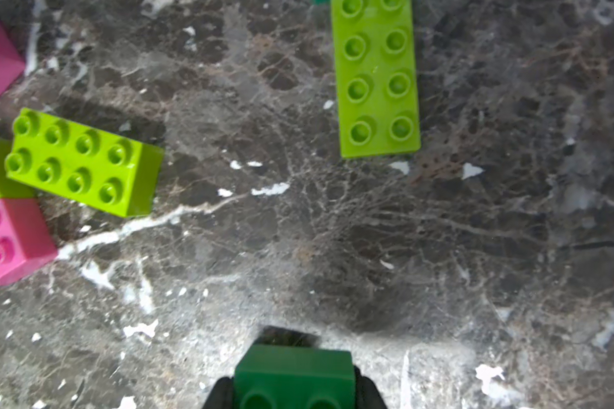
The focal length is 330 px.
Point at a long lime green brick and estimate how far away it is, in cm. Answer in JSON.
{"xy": [81, 163], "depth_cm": 14.8}
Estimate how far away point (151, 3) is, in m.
0.163
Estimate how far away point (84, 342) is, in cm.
17.1
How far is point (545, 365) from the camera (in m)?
0.136
